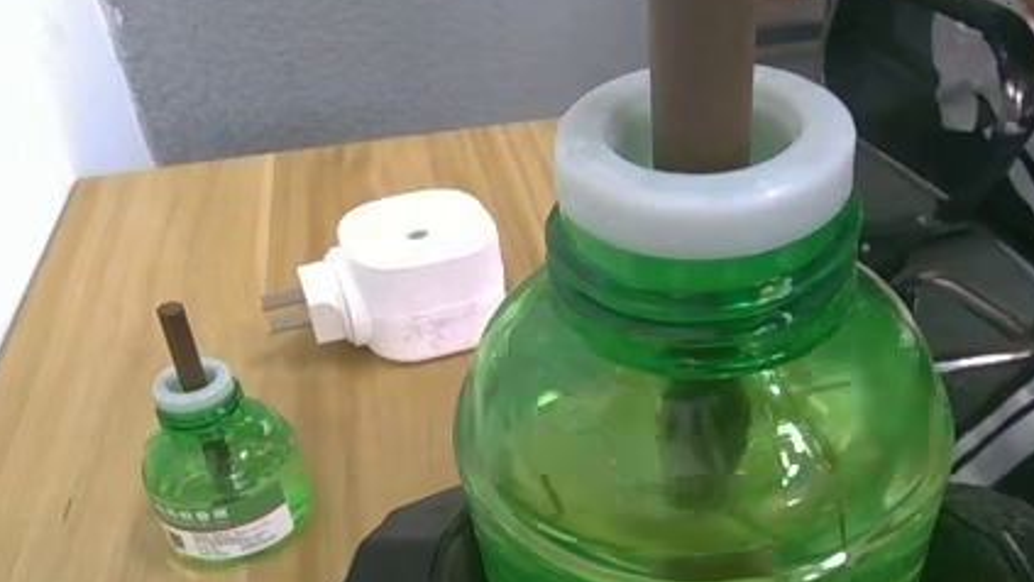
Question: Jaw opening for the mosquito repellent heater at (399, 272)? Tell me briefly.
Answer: The mosquito repellent heater at (399, 272): about 7.2 cm.

